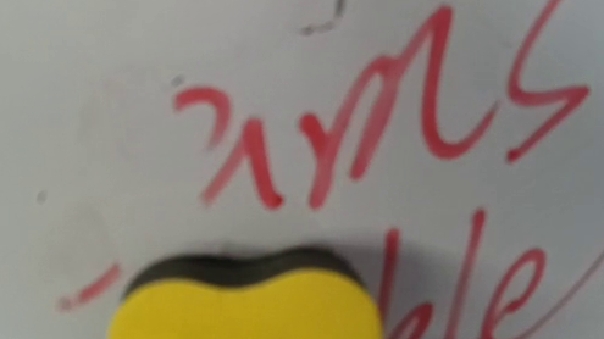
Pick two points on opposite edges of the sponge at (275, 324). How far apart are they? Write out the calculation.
True size ≈ 3.5 cm
Opposite edges: (111, 324), (381, 324)
Size in pixels = 381 - 111 = 270 px
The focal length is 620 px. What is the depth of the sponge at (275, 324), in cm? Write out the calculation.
Depth = focal length × true size / size in pixels = 620 × 3.5 / 270 = 8.0 cm
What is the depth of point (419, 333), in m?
0.11
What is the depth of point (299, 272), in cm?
7.7
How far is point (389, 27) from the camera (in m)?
0.09
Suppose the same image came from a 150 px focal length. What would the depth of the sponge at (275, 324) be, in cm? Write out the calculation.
Depth = focal length × true size / size in pixels = 150 × 3.5 / 270 = 1.9 cm
